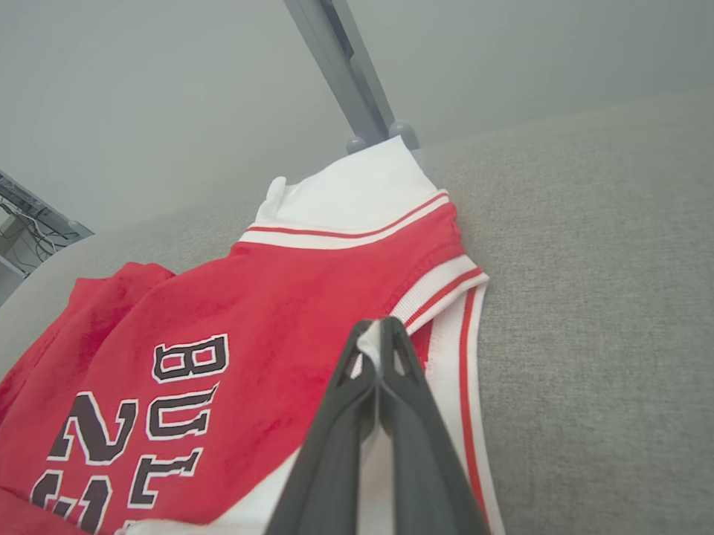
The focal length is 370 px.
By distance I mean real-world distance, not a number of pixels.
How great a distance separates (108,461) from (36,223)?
1.905 metres

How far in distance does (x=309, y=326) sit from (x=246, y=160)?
608 millimetres

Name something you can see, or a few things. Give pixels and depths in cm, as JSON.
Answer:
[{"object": "collar", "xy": [444, 285], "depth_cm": 15.9}, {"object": "garment", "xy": [283, 297], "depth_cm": 20.5}, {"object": "grey post", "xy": [335, 67], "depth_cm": 53.9}]

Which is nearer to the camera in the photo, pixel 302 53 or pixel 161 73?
pixel 302 53

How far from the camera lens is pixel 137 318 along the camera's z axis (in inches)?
9.45

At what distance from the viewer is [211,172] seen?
2.547 feet

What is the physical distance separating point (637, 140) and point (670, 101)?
0.045m

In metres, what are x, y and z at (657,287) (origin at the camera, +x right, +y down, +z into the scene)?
(0.119, 0.008, 0.138)

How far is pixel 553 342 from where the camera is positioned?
0.141 m

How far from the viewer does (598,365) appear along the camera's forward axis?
0.129m

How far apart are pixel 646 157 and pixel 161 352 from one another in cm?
29.9

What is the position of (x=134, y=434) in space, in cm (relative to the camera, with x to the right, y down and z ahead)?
(-12.7, 9.6, 20.5)

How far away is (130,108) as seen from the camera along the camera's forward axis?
2.272 ft

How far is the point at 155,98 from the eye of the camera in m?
0.657

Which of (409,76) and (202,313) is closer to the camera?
(202,313)

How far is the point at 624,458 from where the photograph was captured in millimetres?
108

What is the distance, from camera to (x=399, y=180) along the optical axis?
233 millimetres

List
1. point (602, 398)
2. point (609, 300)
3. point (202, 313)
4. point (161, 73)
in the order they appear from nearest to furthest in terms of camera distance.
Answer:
1. point (602, 398)
2. point (609, 300)
3. point (202, 313)
4. point (161, 73)
